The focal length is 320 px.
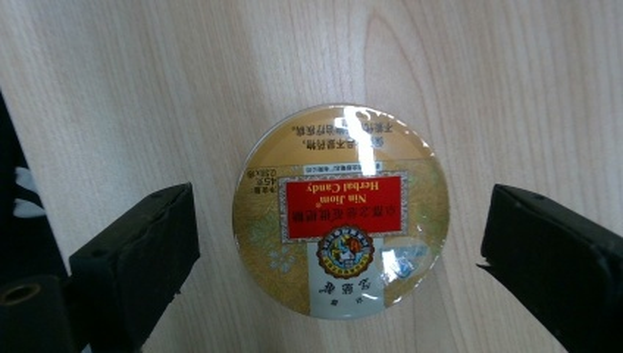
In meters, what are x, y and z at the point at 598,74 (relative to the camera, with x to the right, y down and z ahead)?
(0.114, -0.041, 0.125)

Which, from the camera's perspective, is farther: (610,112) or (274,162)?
(610,112)

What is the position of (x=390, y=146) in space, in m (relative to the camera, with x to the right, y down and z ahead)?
(0.024, -0.009, 0.097)

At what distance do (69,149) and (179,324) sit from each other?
7.6cm

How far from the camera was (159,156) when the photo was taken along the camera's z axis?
0.114 metres

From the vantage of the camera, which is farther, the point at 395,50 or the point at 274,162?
the point at 395,50

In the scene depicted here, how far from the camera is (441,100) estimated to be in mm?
121

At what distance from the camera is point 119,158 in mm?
113

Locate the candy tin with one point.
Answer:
(338,211)

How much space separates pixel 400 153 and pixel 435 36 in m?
0.053

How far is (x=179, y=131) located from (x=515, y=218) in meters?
0.107

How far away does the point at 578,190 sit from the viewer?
0.131 metres

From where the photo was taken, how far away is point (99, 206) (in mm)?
115

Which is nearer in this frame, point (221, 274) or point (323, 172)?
point (323, 172)

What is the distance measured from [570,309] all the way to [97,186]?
141mm

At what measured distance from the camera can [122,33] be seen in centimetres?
10.8

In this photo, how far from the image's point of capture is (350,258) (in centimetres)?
10.0

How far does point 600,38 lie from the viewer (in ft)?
0.403
